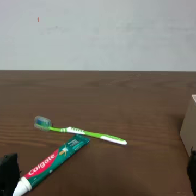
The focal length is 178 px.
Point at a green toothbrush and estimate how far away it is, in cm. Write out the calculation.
Pixel: (82, 132)
Edge pixels: (34, 121), (126, 144)
Apparent size = sqrt((126 - 34)^2 + (144 - 121)^2) = 95 px
Real size ≈ 18.9 cm
Depth = focal length * real size / apparent size = 178 * 18.9 / 95 = 35.4 cm
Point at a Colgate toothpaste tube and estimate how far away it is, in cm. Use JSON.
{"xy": [55, 160], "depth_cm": 27.8}
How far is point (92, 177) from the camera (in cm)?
27.1
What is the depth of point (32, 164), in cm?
29.3
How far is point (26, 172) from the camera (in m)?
0.28
